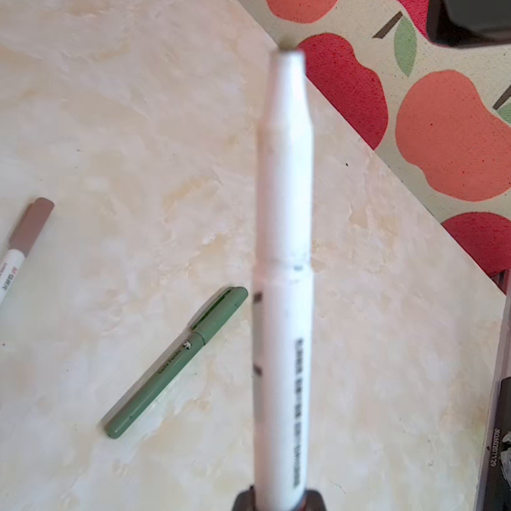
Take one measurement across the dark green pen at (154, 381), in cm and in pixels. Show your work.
Actual size ≈ 13.6 cm
Edges: (106, 433), (243, 287)
Size in the image = √((243 - 106)² + (433 - 287)²) = 200 px
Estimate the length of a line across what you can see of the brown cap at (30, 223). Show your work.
Actual size ≈ 3.8 cm
Edges: (16, 249), (45, 198)
Size in the image = √((45 - 16)² + (249 - 198)²) = 59 px
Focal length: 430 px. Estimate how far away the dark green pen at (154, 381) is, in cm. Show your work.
Depth = focal length × actual size / size in the image = 430 × 13.6 / 200 = 29.2 cm
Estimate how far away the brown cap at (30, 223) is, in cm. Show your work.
Depth = focal length × actual size / size in the image = 430 × 3.8 / 59 = 27.7 cm
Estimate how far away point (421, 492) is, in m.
0.355
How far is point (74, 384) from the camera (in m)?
0.253
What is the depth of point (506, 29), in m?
0.096
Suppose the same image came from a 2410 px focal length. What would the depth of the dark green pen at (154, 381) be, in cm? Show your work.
Depth = focal length × actual size / size in the image = 2410 × 13.6 / 200 = 163.9 cm
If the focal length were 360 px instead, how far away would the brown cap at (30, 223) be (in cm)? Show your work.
Depth = focal length × actual size / size in the image = 360 × 3.8 / 59 = 23.2 cm
